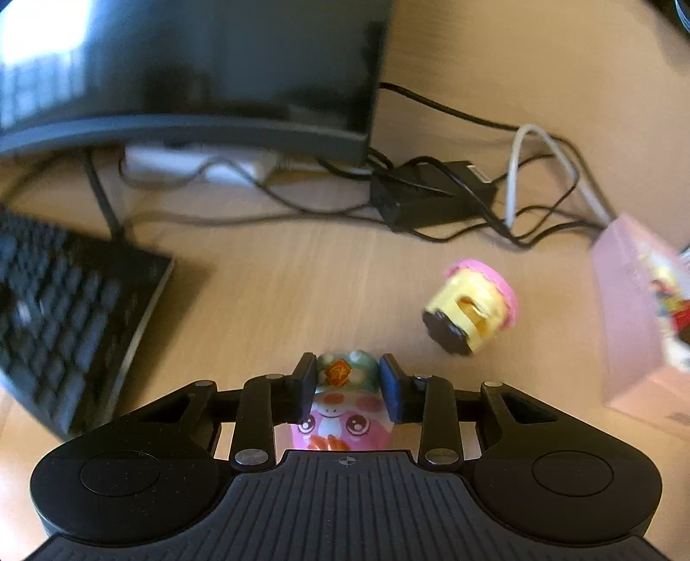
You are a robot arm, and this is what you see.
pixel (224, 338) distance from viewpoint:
19.4 centimetres
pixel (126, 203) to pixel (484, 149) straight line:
36.4 centimetres
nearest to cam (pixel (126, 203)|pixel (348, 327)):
Pixel (348, 327)
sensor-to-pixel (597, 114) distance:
20.6 centimetres
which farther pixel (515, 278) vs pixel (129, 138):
Pixel (515, 278)
